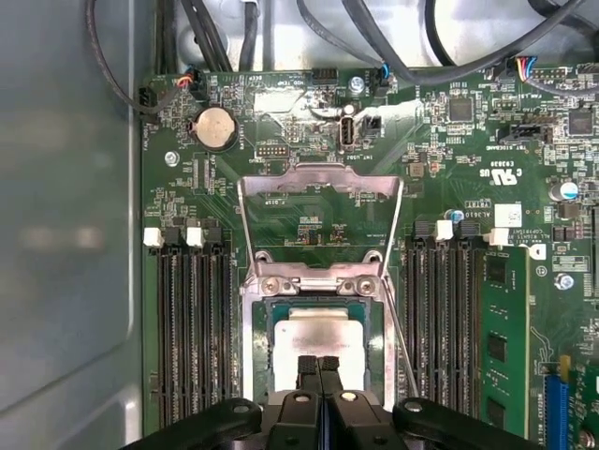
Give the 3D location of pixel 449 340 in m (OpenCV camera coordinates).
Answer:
(0.075, 0.054, 0.181)

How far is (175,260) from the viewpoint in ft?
0.611

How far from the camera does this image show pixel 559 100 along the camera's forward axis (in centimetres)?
18.2

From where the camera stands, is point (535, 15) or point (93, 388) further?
point (535, 15)

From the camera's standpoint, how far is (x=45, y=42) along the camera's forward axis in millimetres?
126

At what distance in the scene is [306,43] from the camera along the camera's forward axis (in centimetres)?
20.2

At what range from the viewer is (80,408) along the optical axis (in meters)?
0.145

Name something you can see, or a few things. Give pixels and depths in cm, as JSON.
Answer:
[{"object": "cpu cover", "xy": [317, 178], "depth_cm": 18.0}]

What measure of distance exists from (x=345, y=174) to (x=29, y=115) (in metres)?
0.127

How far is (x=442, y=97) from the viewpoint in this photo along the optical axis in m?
0.184

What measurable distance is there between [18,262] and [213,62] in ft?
0.454

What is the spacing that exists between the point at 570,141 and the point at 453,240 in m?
0.078

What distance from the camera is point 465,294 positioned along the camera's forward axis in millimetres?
180

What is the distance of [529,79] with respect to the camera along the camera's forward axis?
6.52 inches

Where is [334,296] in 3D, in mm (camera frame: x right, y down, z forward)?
(18, 33, 181)

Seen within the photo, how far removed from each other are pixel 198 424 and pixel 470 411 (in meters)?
0.143

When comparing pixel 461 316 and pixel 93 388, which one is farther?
pixel 461 316

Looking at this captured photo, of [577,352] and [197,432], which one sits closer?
[197,432]
